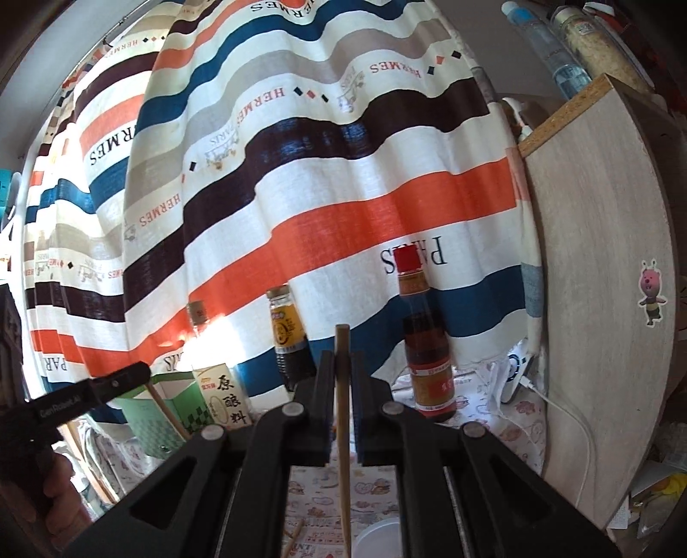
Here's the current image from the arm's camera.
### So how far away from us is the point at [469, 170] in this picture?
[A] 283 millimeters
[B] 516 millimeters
A

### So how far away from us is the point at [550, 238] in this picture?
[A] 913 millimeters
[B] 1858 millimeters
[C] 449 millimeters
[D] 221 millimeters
D

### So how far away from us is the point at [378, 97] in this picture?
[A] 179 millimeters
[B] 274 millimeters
B

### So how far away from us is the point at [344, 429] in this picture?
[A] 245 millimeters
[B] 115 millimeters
B

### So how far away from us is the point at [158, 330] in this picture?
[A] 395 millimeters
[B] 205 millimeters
A

